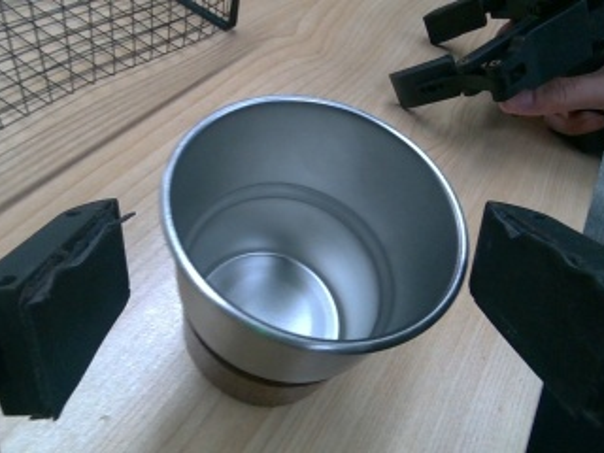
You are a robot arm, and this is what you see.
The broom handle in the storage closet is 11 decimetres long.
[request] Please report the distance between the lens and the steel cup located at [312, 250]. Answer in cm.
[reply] 17.0 cm
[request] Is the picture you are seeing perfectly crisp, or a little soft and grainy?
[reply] The picture is a little soft and grainy.
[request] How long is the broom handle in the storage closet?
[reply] 11 decimetres
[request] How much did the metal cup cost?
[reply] Can't tell from the photo
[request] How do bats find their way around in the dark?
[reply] Most bats use echolocation, making calls and listening for the echoes.
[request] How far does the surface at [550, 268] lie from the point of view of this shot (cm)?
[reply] 7.8 cm
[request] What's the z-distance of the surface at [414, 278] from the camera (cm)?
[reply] 12.8 cm
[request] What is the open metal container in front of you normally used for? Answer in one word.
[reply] Drinking
